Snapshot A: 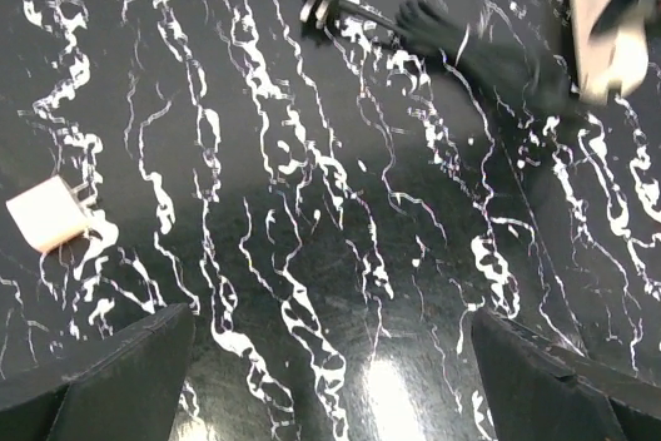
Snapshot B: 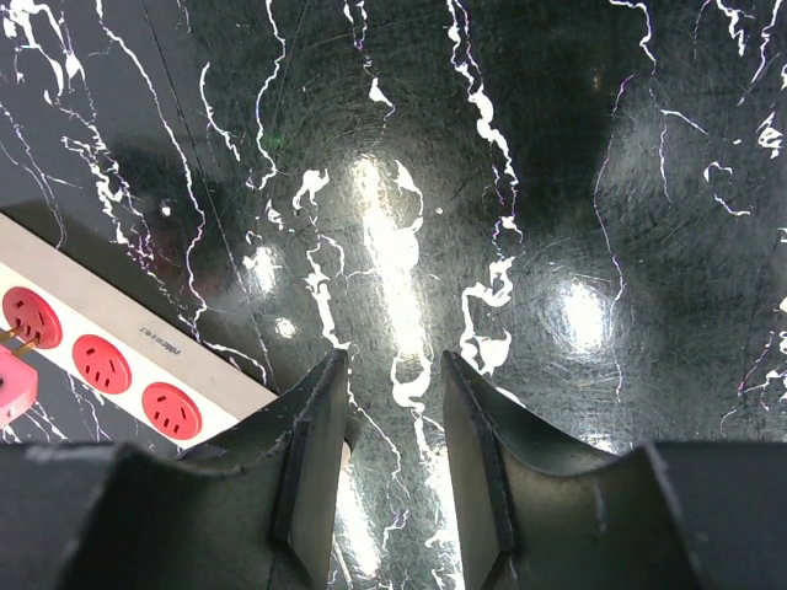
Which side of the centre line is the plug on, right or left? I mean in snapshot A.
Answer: Left
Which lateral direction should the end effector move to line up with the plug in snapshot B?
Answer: Left
